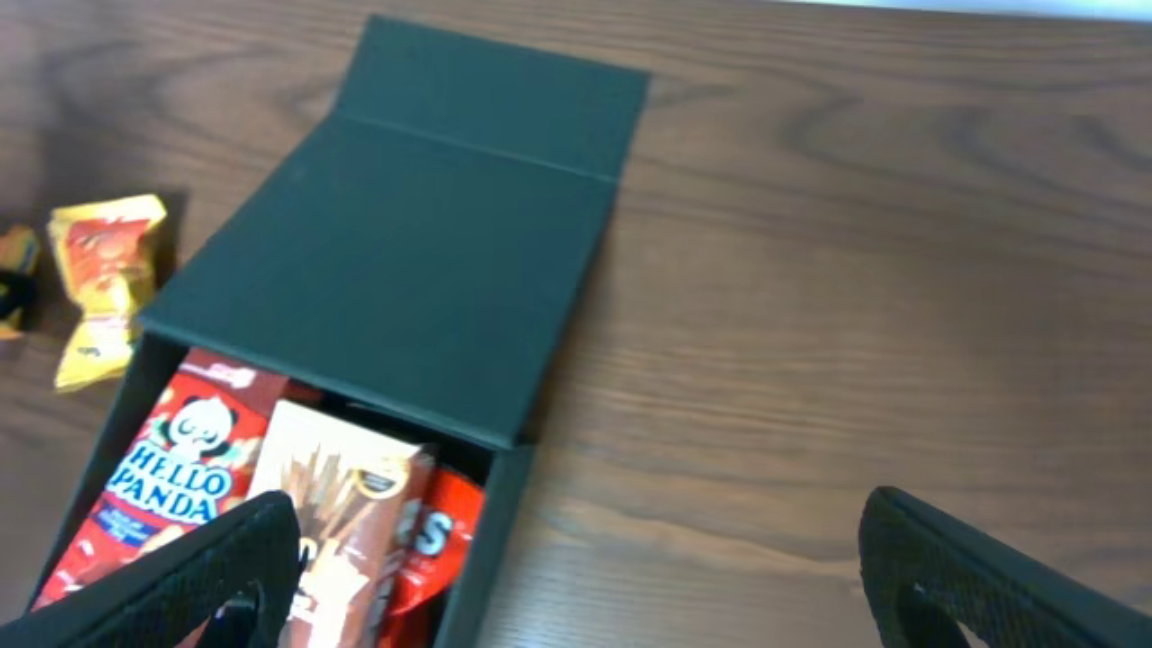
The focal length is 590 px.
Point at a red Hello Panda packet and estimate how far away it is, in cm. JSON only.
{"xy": [182, 477], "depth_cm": 27.6}
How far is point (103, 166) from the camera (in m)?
0.400
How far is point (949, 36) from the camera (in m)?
0.356
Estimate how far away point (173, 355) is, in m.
0.306
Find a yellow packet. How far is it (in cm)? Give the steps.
Pixel: (101, 231)
Edges: (106, 202), (114, 376)
Span in pixels = sqrt((114 - 106)^2 + (376 - 202)^2) = 174 px
Physical span ≈ 11.2 cm
Depth = focal length * physical span / span in pixels = 590 * 11.2 / 174 = 38.0 cm
